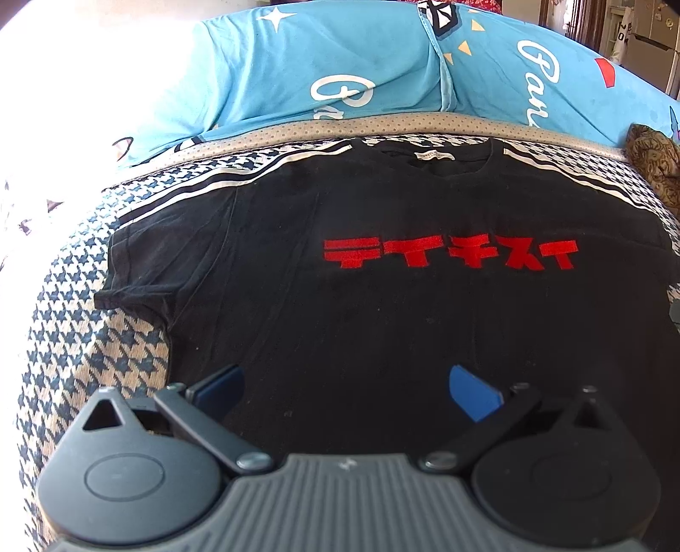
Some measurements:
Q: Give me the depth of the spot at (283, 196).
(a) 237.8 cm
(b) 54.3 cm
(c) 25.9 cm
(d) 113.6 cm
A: c
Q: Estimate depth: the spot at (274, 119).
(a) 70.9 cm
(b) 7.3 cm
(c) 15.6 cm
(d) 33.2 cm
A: d
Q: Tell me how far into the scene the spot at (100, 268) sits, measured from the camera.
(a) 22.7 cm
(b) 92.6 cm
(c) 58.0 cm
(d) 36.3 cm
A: a
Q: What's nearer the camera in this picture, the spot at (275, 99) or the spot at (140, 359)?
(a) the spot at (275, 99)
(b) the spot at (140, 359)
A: b
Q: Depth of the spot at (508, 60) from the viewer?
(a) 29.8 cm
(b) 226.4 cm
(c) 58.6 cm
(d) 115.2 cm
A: a
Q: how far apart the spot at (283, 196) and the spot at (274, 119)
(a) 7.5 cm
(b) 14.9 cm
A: b
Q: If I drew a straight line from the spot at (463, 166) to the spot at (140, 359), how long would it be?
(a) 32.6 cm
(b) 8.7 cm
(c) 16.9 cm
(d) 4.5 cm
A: a
